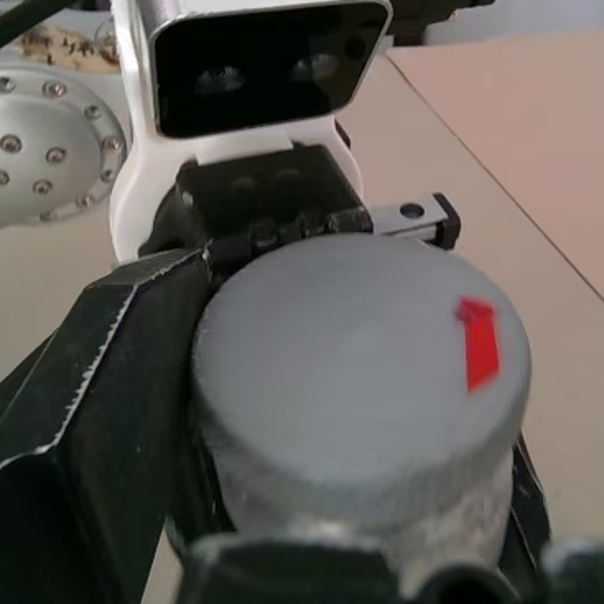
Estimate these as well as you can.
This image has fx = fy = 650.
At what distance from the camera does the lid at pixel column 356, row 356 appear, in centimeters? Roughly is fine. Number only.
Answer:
8
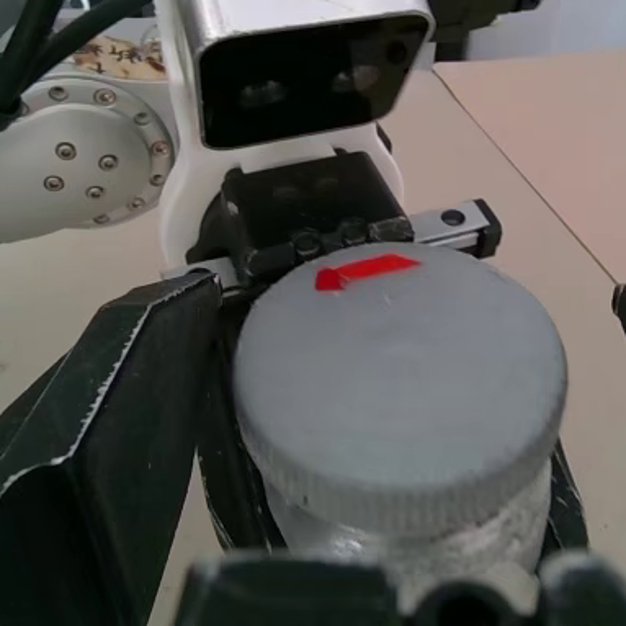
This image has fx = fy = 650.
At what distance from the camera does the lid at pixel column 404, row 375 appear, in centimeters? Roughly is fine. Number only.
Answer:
8
